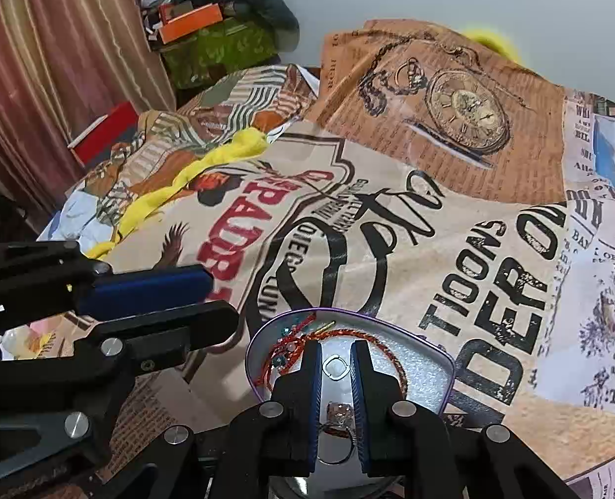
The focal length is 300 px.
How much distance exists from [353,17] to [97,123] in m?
1.112

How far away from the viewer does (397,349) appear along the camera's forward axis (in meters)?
0.137

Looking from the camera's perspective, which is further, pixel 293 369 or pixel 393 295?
pixel 393 295

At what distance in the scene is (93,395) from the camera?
5.9 centimetres

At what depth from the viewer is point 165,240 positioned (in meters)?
0.230

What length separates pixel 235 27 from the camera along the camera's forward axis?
44.36 inches

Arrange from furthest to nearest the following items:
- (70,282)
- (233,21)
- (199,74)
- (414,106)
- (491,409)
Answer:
(199,74) > (233,21) > (414,106) > (491,409) > (70,282)

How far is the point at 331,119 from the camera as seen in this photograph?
371mm

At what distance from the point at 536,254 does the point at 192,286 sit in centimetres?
21.3

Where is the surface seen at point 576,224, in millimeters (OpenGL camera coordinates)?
(216, 27, -175)

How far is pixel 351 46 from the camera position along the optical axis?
37.8 cm

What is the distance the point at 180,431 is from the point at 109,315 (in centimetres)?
6.1

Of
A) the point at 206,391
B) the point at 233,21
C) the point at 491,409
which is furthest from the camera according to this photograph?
the point at 233,21

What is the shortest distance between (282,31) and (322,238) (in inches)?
62.28

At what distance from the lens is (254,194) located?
0.242m

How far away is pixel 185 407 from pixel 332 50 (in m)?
0.481

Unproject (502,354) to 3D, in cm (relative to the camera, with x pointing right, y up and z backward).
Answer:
(10.9, -5.7, -13.8)

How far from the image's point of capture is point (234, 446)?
6.0 centimetres

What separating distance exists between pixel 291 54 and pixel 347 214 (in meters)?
1.548

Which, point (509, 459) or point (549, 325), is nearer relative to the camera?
point (509, 459)

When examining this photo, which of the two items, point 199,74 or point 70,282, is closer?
point 70,282

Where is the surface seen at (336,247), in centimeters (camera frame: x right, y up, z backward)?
(1.9, 0.2, -20.2)

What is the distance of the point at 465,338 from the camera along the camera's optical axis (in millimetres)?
149
